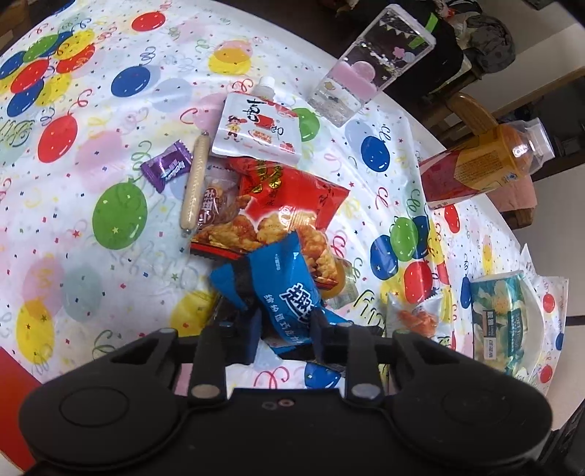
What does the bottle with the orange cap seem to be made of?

It seems to be made of clear plastic.

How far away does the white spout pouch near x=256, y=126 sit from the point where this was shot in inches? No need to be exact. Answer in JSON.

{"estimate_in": 8}

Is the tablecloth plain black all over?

No, it isn't.

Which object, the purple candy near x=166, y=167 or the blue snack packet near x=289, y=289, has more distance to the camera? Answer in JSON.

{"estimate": "purple candy"}

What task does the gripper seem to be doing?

Picking up a blue packet

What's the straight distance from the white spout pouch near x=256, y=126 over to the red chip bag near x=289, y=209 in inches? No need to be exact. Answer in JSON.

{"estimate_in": 3}

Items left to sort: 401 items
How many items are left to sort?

There are 401 items left to sort.

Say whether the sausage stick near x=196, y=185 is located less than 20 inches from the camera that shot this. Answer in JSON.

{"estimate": true}

